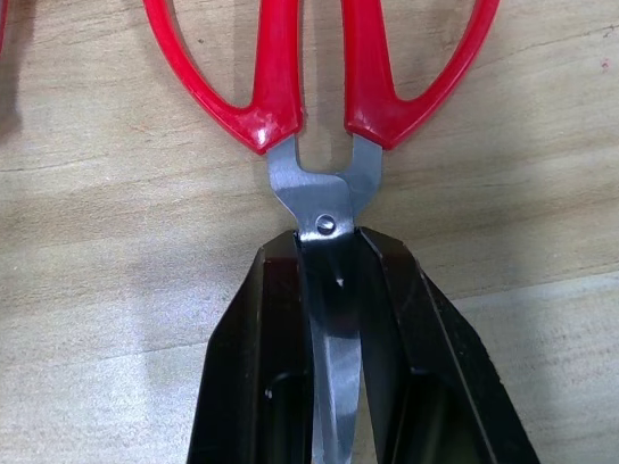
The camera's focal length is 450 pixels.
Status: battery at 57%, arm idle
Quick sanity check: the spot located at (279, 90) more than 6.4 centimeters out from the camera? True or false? true
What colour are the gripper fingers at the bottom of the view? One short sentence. The gripper fingers are black.
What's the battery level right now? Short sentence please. The battery is at 57%.
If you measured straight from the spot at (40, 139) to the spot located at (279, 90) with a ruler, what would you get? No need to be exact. Straight-line distance, the spot at (40, 139) to the spot located at (279, 90): 6 centimeters.
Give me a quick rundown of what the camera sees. A pair of scissors with red handles is on or just above a light wood-grain surface, with the handles toward the top of the view. Two black gripper fingers come in from the bottom, on either side of the metal blades. A bit of something red also shows at the upper left edge.
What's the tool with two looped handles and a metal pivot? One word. Scissors
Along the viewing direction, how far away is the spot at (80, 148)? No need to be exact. Along the camera's viewing axis, the spot at (80, 148) is 11 centimeters out.
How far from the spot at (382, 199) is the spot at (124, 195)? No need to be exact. Between the spot at (124, 195) and the spot at (382, 199), the distance is 6 centimeters.
